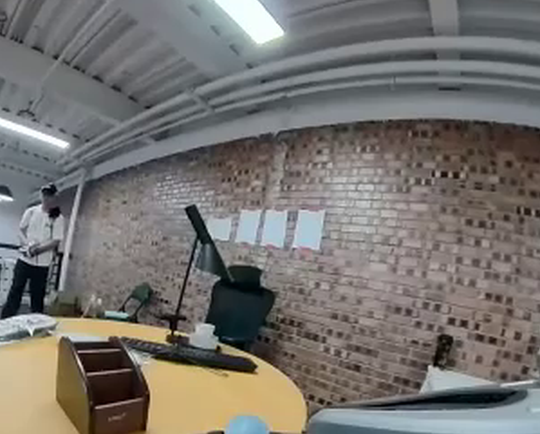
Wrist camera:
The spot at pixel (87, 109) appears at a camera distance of 2.85 m.
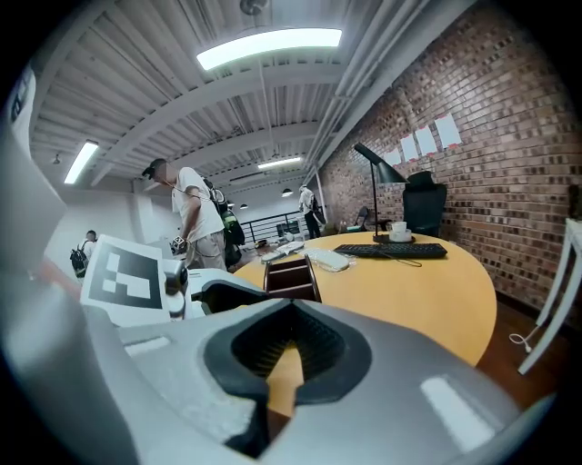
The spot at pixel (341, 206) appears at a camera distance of 3.77 m.
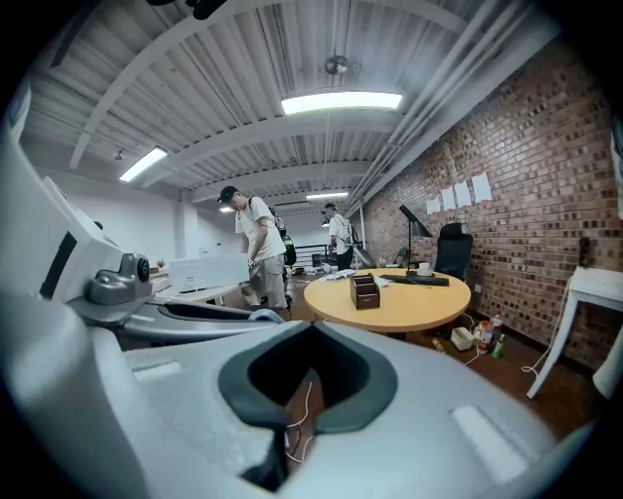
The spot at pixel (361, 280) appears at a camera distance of 0.67 m.
